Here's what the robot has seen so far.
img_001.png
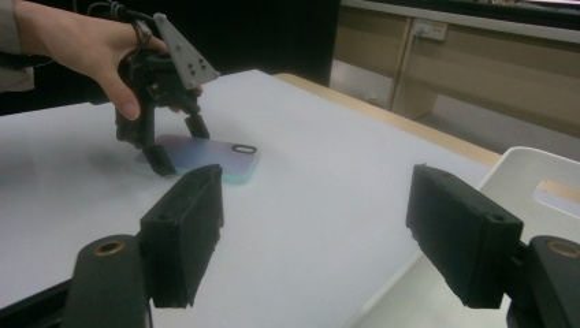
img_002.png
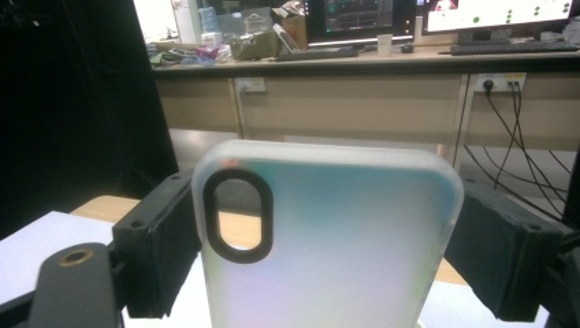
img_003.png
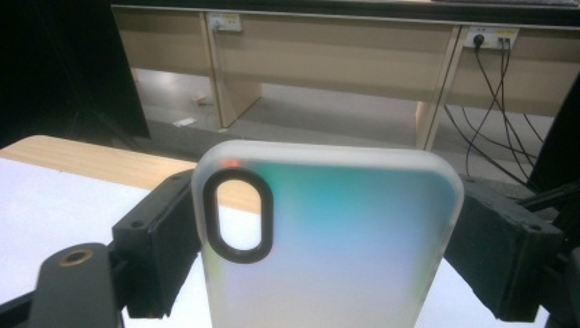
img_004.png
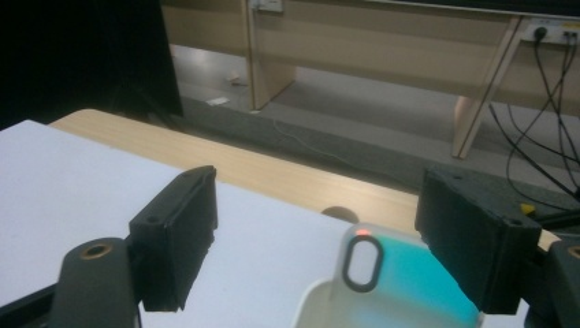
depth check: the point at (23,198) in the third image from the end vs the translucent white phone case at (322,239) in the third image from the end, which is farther The point at (23,198) in the third image from the end lies farther out.
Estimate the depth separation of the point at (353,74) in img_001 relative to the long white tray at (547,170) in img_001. 269 cm behind.
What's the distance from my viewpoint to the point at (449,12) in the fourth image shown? 124 cm.
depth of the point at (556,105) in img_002 About 126 cm from the camera.
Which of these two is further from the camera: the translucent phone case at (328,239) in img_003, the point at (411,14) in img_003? I'd go with the point at (411,14) in img_003.
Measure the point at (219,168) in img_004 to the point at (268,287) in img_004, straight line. roughly 21 cm
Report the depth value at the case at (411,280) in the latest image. Depth: 16 cm.
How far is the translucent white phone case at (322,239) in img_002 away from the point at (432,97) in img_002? About 157 cm.
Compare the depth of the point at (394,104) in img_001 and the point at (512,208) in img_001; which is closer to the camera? The point at (512,208) in img_001, I think.
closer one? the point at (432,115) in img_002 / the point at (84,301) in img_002 The point at (84,301) in img_002, by the look of it.
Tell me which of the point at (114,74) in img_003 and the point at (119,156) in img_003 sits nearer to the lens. Going with the point at (119,156) in img_003.
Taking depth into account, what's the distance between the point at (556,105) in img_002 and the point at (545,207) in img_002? approx 58 cm
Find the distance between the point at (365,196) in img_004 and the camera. Depth: 39 cm.
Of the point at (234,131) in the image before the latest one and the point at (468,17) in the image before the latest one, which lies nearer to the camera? the point at (468,17) in the image before the latest one
